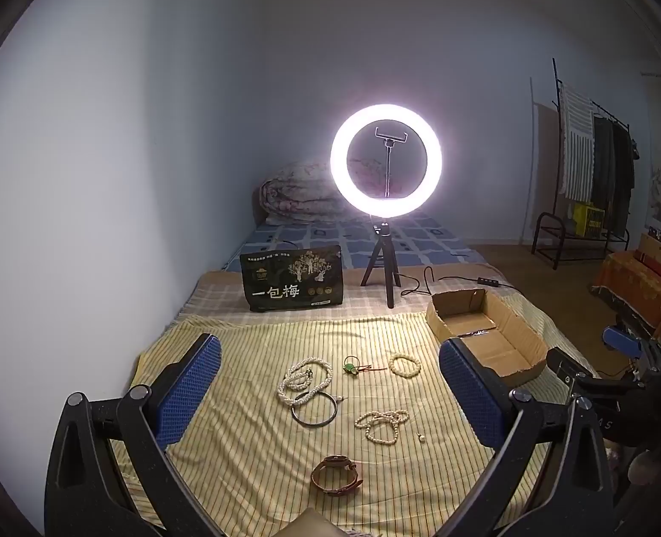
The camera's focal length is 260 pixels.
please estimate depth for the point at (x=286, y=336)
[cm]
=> 53.5 centimeters
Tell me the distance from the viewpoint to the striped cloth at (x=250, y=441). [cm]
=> 30.7 centimeters
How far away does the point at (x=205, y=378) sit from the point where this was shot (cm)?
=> 9.2 centimeters
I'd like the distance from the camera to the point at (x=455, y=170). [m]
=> 1.735 meters
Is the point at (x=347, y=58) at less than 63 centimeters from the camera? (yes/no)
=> No
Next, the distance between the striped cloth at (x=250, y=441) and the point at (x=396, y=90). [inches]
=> 78.4 inches
